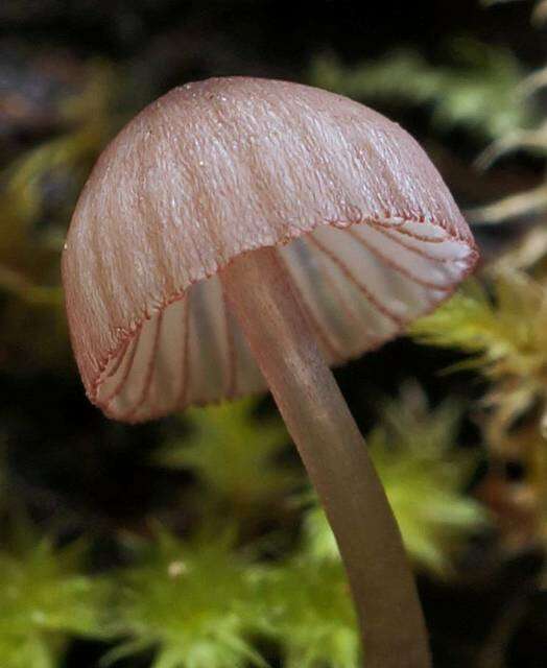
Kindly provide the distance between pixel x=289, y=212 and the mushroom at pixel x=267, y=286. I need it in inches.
About 0.2 in.

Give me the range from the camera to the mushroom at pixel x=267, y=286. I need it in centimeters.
About 4.7 cm.

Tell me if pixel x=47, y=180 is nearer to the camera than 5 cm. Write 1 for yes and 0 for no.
0

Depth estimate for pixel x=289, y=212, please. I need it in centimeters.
About 4.2 cm.

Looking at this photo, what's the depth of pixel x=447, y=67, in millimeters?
About 67 mm.

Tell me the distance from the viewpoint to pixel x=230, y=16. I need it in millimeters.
About 66 mm.

